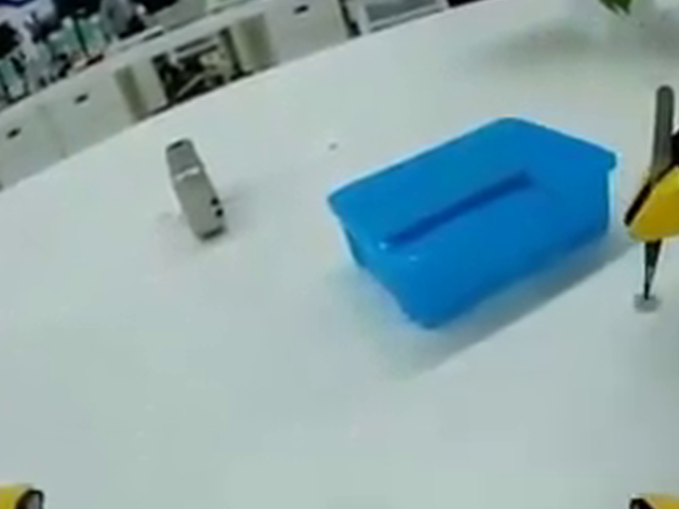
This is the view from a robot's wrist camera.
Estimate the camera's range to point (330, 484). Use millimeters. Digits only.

247

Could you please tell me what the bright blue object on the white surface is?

It is a rectangular plastic container, like a tray or bin.

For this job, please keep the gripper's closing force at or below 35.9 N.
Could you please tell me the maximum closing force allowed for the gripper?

The maximum closing force allowed is 35.9 N.

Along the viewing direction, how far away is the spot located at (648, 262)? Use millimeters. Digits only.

270

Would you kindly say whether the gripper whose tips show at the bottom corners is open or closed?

The gripper appears to be open, with its yellow tips far apart.

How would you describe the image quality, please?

Brightly lit but soft and slightly blurry.

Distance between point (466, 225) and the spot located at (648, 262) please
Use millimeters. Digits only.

147

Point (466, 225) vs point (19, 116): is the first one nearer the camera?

Yes.

